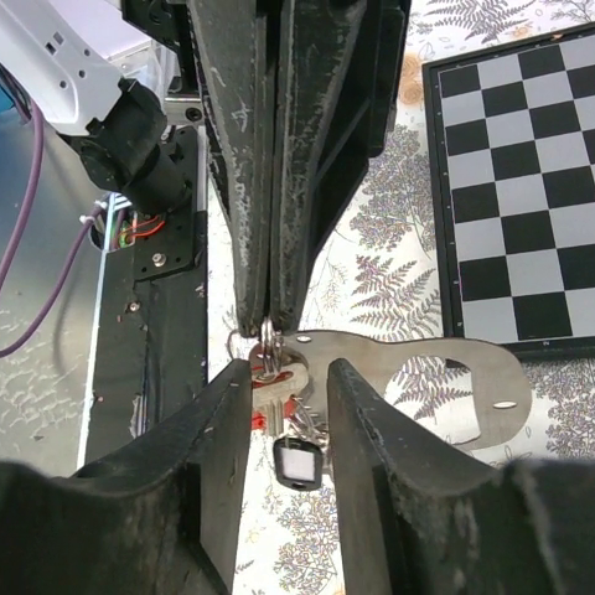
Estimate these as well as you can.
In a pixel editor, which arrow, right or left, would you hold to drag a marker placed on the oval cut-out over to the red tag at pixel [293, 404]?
left

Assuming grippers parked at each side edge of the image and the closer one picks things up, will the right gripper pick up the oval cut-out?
yes

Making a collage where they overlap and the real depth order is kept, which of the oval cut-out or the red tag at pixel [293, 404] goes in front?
the red tag

